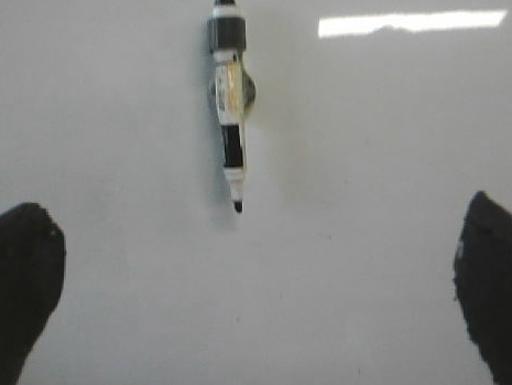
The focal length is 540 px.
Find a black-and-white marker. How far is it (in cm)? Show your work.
Location: (229, 104)
Edge pixels: (215, 105), (246, 103)
Size in pixels = sqrt((246 - 215)**2 + (105 - 103)**2) = 31 px
Actual size ~ 1.9 cm
Depth = focal length * actual size / size in pixels = 540 * 1.9 / 31 = 33.1 cm
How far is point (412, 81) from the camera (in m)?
0.35
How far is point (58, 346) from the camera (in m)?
0.38
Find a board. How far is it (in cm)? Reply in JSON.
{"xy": [75, 15], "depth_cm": 36.0}
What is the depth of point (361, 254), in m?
0.37
